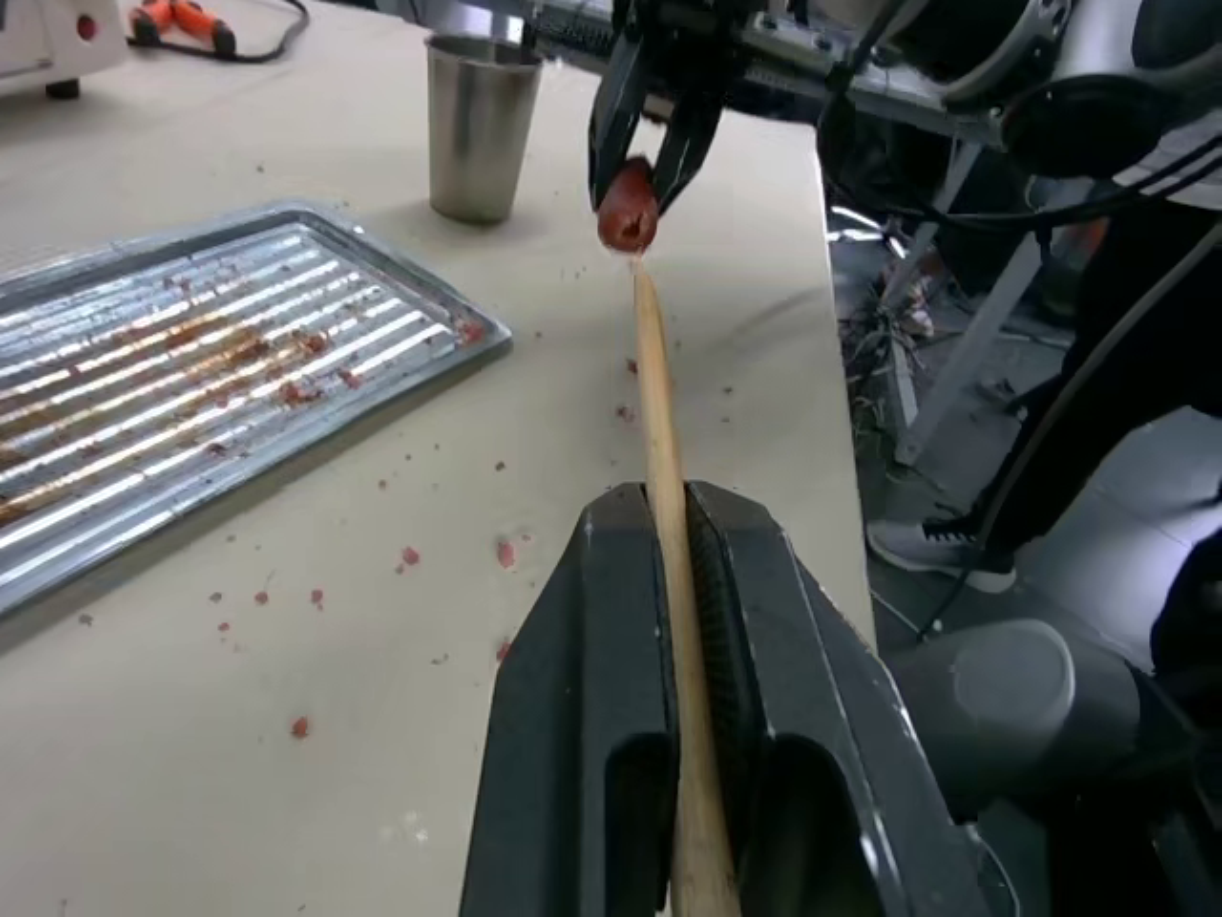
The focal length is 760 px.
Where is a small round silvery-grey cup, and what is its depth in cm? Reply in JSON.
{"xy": [478, 127], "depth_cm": 39.8}
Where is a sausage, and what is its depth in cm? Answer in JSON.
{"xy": [627, 213], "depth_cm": 24.3}
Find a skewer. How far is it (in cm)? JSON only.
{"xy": [657, 430], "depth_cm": 10.9}
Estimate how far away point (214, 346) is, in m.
0.297
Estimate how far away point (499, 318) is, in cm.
36.2
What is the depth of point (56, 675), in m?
0.189
